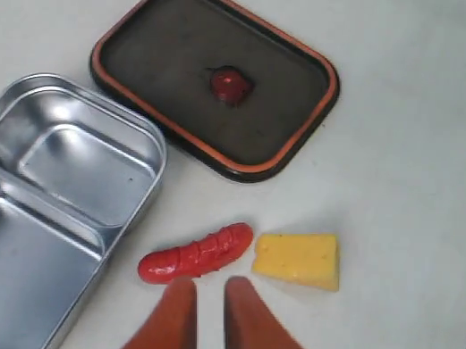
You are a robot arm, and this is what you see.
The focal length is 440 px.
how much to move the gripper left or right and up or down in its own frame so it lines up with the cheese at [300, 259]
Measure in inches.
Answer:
2.7 in to the right; 3.5 in down.
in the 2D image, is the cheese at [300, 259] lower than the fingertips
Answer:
No.
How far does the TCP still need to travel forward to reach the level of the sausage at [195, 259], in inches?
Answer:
Approx. 7.7 in.
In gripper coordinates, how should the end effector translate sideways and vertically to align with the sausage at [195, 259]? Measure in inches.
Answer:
0.4 in to the left; 3.6 in down.
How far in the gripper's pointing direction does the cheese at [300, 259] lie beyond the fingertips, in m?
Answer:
Approx. 0.191 m.
